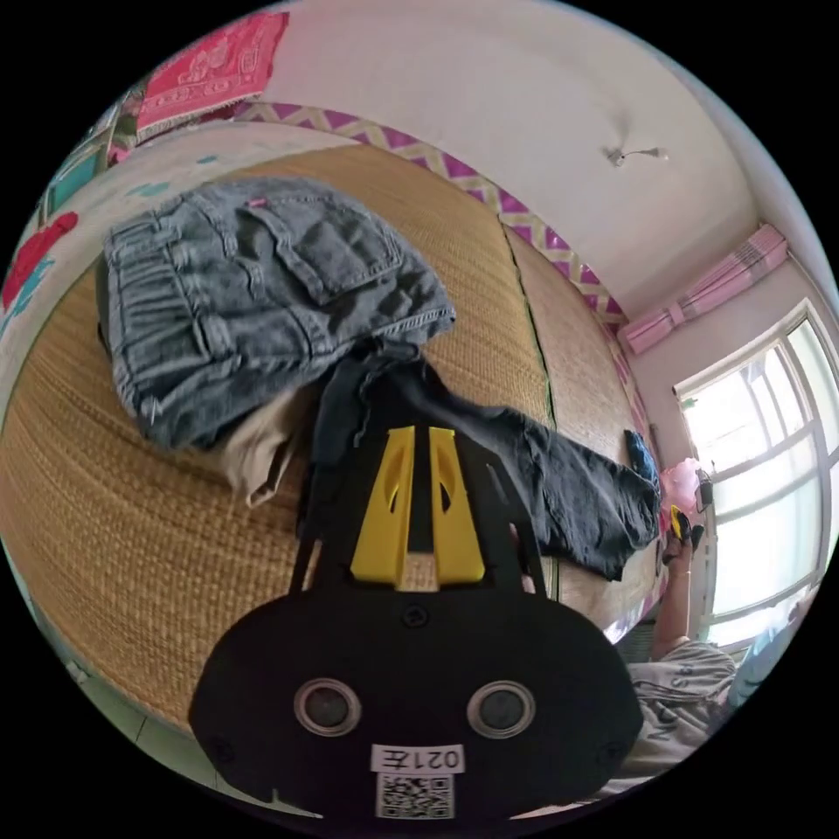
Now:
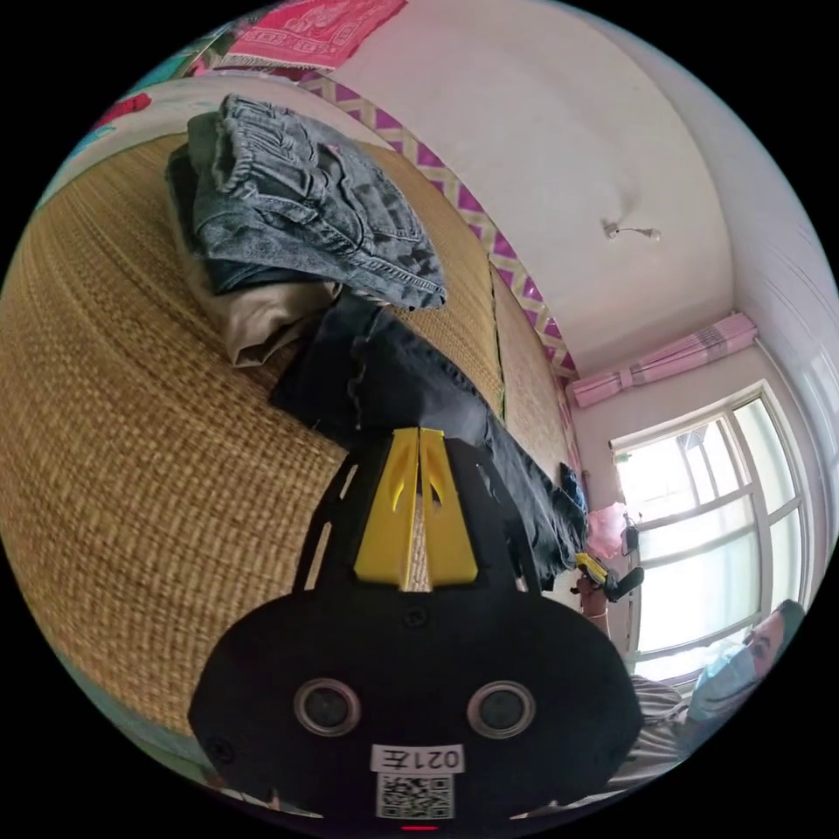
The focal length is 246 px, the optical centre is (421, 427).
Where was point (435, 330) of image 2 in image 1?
[455, 348]
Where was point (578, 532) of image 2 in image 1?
[650, 506]
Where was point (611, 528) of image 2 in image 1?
[684, 487]
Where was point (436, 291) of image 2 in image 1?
[440, 315]
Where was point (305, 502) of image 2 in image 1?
hidden
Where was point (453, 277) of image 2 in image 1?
[464, 265]
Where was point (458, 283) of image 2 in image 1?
[471, 269]
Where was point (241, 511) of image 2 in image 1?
hidden
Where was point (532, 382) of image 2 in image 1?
[580, 348]
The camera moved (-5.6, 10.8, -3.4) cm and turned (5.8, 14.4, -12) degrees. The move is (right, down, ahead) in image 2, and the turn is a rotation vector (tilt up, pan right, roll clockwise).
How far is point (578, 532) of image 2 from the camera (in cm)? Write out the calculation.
In image 1: (650, 506)
Lens distortion: too large to triangulate
Depth ≈ 92.2 cm
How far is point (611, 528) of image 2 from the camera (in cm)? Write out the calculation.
In image 1: (684, 487)
Lens distortion: too large to triangulate
Depth ≈ 126.5 cm
